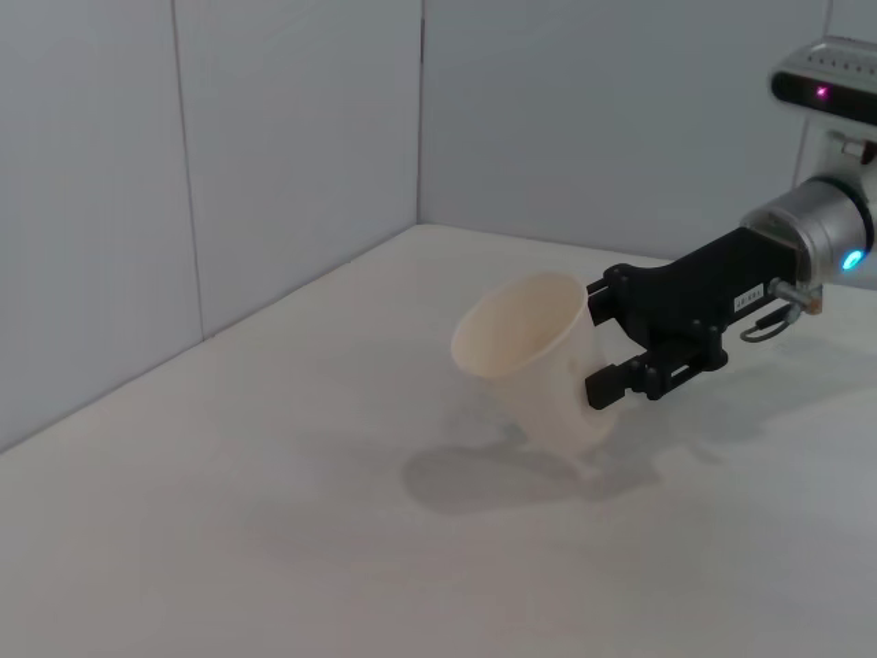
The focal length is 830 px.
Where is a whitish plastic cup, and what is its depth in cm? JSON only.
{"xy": [528, 339], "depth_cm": 46.6}
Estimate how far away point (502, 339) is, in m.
0.466
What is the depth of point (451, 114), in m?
0.873
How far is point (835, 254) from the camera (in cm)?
45.6
